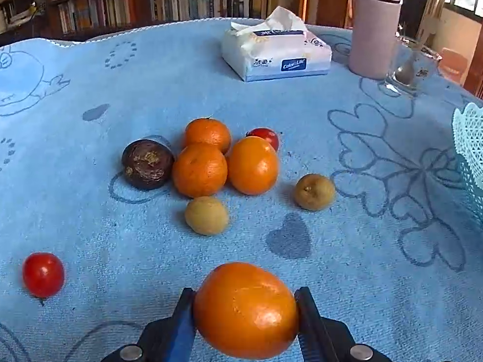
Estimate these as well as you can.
Suppose the robot picks up the small round orange fruit near (244, 309), then the dark brown fruit near (146, 159). Which way does its hand move between the picks, left or right?
Left
Sweeping your eyes across the image from left to right, which do you reach first, the small round orange fruit near (244, 309) or the dark brown fruit near (146, 159)?
The dark brown fruit
In a list sorted by increasing x-coordinate, would an object exactly at the image centre come after or before the blue towel near (13, 170)?
After
Advising a photographer using on-camera flash on two matching objects: which risks being overexposed, the dark brown fruit near (146, 159) or the small round orange fruit near (244, 309)?
The small round orange fruit
If this image were displayed mirrored, would the small red tomato near (43, 270) show up on the left or right half?
Right
Which of the dark brown fruit near (146, 159) or the small round orange fruit near (244, 309) leaves more empty space between itself and the top of the image?
The small round orange fruit
